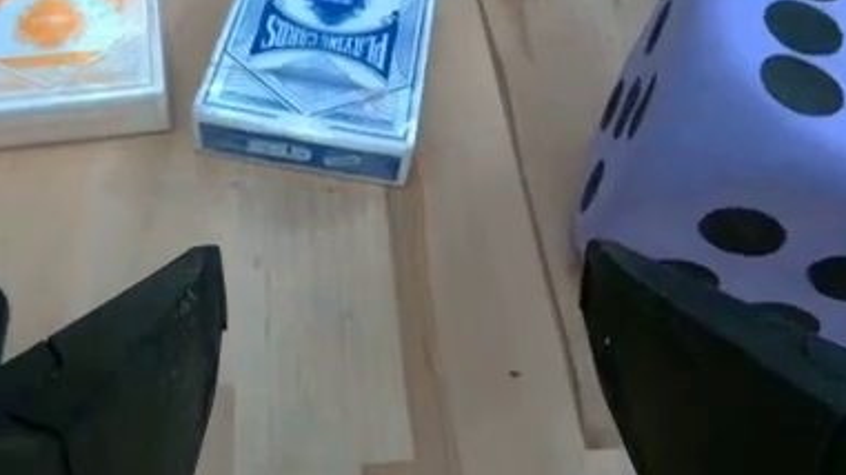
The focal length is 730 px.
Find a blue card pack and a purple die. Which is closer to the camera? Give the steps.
Blue card pack: pixel (318, 47), depth ≈ 23.0 cm
Purple die: pixel (818, 147), depth ≈ 14.3 cm
Comparison: 14.3 < 23.0
Closer to the camera: purple die
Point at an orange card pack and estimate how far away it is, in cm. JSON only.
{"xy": [54, 21], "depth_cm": 22.8}
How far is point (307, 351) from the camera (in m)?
0.195
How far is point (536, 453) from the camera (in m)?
0.189
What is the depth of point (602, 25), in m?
0.277
